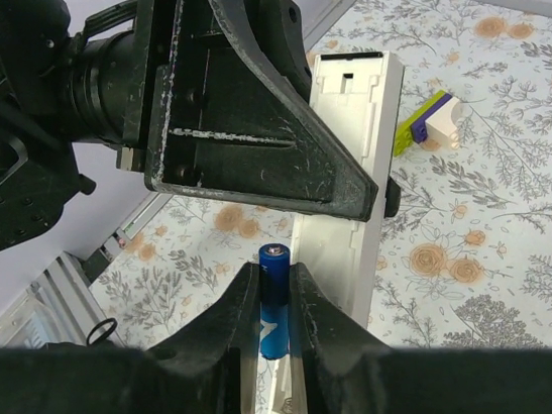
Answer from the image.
In this picture, how far from the camera is the remote at 330,259?
approximately 0.158 m
Guess how far the purple-green-white block at 435,121 is from the lens.
approximately 0.529 m
Camera-to-blue battery at 273,305 range?
approximately 0.147 m
From the camera, how far is the spot at 245,40?
approximately 0.164 m
I wonder if the spot at 278,334 is further away from the camera than the spot at 398,235.
no
How far away does the spot at 67,276 sit from the point where this was shot?
approximately 0.704 m
Which is nearer to us in this shot, the spot at 181,112 or the spot at 170,306?
the spot at 181,112
Checking: how far is the spot at 407,301 from my camera right now?
approximately 0.471 m
